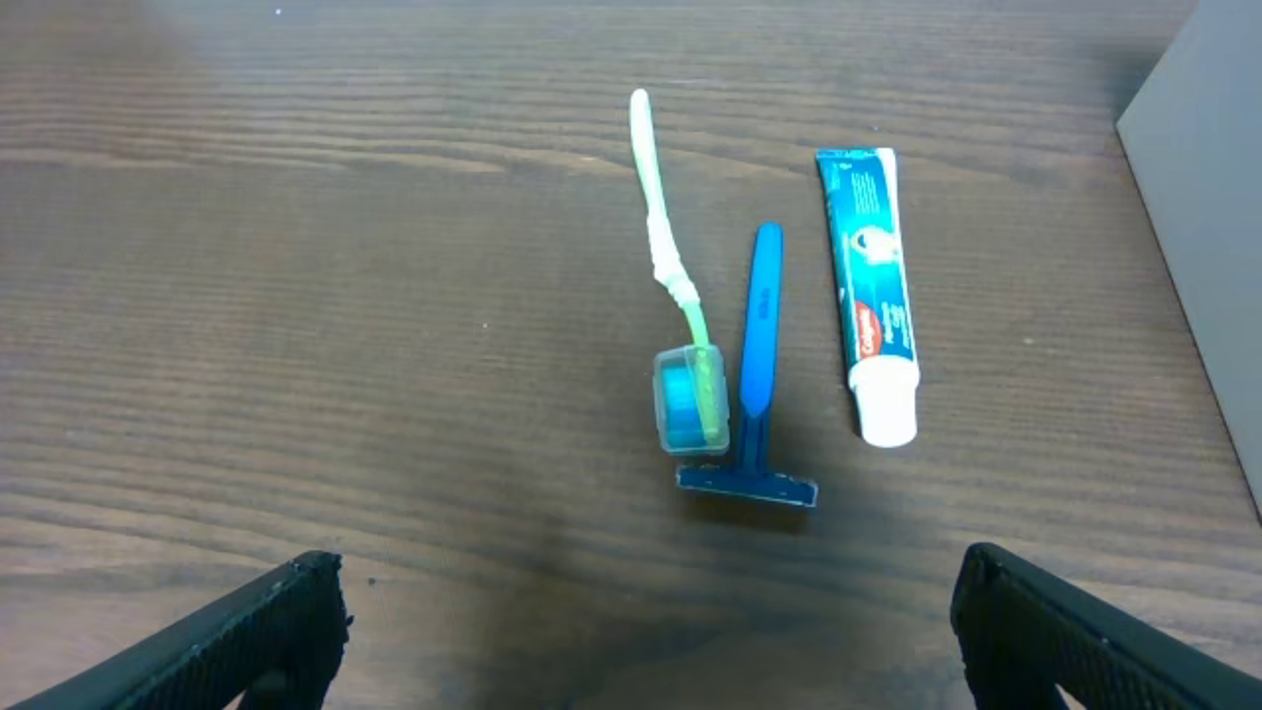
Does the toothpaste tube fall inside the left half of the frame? no
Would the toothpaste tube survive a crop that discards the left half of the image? yes
